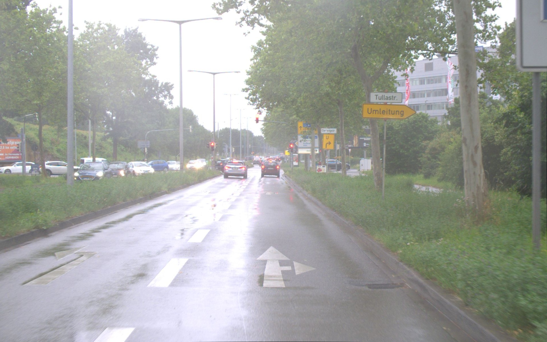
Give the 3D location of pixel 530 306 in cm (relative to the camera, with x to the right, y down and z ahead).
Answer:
(189, 101, 713)

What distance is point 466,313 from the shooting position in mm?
9391

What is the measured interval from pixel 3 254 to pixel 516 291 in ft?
31.2

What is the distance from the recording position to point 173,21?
60.8 meters

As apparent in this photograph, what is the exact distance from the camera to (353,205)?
23.3m

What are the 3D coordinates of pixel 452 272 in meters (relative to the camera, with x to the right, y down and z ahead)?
(1.88, 1.09, 10.17)

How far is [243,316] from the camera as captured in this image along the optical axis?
921cm

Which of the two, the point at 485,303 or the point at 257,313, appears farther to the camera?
the point at 257,313

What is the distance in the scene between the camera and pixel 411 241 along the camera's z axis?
1420cm

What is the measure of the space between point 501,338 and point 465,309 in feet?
4.66

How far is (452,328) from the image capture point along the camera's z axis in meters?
9.73

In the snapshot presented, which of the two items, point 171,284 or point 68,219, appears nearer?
point 171,284

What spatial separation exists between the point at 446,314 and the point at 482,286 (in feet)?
4.41

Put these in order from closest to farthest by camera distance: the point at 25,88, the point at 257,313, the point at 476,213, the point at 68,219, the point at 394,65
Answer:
the point at 257,313 → the point at 476,213 → the point at 68,219 → the point at 394,65 → the point at 25,88

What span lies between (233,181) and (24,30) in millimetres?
34015

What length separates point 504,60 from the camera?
10170mm

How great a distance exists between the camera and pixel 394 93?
883 inches

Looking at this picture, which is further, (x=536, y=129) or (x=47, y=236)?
(x=536, y=129)

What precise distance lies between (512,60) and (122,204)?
19.2m

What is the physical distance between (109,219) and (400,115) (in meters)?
7.35

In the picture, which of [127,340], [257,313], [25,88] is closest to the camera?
[127,340]

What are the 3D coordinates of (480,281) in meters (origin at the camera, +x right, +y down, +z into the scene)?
(1.92, 1.04, 8.98)

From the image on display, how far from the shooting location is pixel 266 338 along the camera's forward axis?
8.32 m
